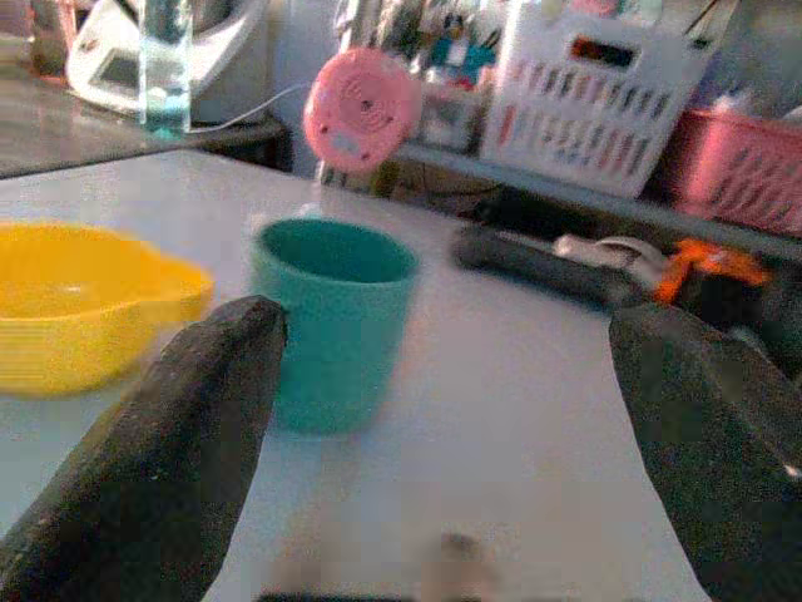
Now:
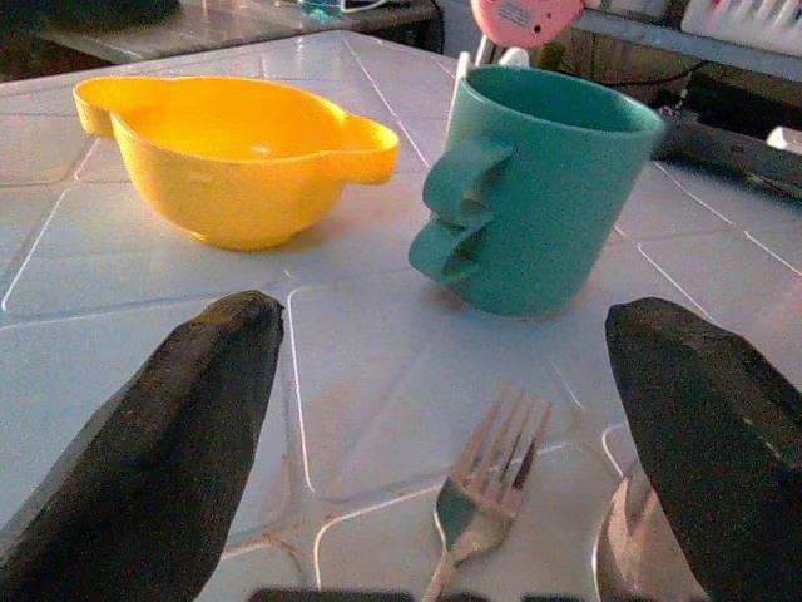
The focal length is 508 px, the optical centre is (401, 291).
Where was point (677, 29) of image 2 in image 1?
[476, 159]
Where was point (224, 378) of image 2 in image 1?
on the gripper
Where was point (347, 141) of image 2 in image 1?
[167, 281]
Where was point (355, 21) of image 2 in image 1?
[200, 141]
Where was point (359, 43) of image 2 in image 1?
[202, 163]
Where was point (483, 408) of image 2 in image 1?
[291, 532]
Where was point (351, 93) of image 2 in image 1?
[189, 216]
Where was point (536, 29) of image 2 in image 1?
[364, 157]
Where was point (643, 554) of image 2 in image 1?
out of view
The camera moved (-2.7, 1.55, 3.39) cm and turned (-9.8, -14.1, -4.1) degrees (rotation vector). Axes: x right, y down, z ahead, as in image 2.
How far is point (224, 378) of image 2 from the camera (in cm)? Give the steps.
Same point in image 1: it moves with the camera, so can't triangulate
Depth ≈ 7.3 cm
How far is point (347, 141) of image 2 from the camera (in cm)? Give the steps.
Same point in image 1: (167, 281)
Lens distortion: small
Without the rotation = (167, 281) rotated by (9.8, 14.1, 4.1) degrees = (307, 185)
Parallax in y = 185 - 141 = 44 px
Pixels from centre = 185 - 291 = -106 px
Depth = (focal length × move down - pixels from centre × move ahead) / parallax = (508 × 1.55 - (-106) × 3.39) / 44 = (787.4 - (-359.34)) / 44 = 1146.74 / 44 = 26.1 cm
